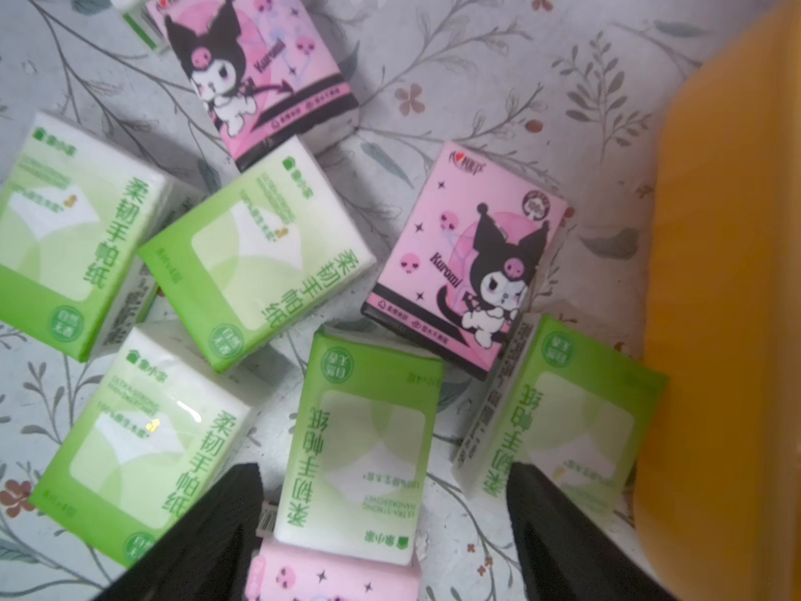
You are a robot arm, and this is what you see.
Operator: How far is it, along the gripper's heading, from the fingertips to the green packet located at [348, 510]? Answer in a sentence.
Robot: To be level with the green packet located at [348, 510], the gripper must still advance 15 mm.
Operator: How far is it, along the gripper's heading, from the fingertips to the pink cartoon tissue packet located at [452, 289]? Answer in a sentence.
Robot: To be level with the pink cartoon tissue packet located at [452, 289], the gripper must still advance 51 mm.
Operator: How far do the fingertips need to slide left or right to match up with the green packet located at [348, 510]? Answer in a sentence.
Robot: The left/right gap between the gripper fingers and the green packet located at [348, 510] measures 13 mm left.
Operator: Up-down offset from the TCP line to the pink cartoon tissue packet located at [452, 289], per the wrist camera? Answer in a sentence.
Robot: Aligning the fingers with the pink cartoon tissue packet located at [452, 289], as seen in the wrist camera, takes a vertical move of 34 mm up.
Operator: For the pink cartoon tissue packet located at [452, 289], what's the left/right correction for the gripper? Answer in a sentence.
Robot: The left/right gap between the gripper fingers and the pink cartoon tissue packet located at [452, 289] measures 25 mm right.
